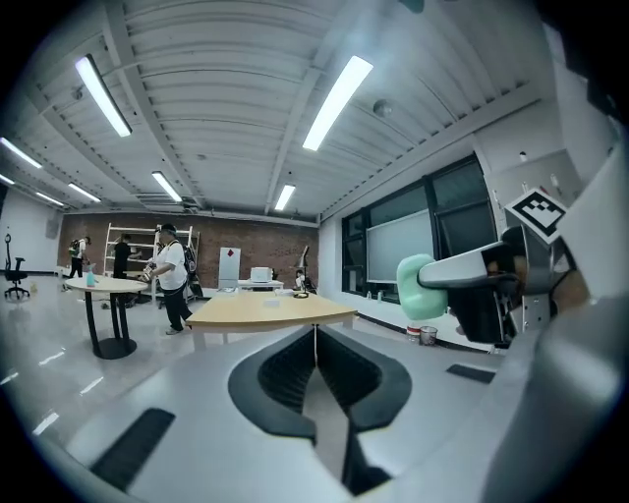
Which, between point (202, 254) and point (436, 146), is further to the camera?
point (202, 254)

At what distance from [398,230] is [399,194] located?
774 mm

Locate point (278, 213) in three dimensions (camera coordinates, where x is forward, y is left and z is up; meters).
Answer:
(4.771, 1.204, 1.244)

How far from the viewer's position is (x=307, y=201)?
411.4cm

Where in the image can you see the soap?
(423, 288)

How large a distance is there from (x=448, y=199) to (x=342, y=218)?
2955 mm

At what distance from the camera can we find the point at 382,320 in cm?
272.1

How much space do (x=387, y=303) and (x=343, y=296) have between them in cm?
140.9

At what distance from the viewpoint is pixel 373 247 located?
337.4 centimetres

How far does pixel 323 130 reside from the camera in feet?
4.650

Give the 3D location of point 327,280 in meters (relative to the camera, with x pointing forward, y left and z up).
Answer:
(4.614, -0.400, -0.926)

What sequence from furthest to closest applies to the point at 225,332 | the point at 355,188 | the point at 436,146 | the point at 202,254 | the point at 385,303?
the point at 202,254, the point at 355,188, the point at 385,303, the point at 436,146, the point at 225,332

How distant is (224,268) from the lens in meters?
3.512

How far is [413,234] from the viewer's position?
97.86 inches

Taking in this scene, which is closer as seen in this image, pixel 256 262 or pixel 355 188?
pixel 355 188

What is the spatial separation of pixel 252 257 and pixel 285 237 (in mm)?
1279

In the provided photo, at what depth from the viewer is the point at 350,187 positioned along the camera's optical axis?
3274mm

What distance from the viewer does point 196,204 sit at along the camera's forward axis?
11.568 ft
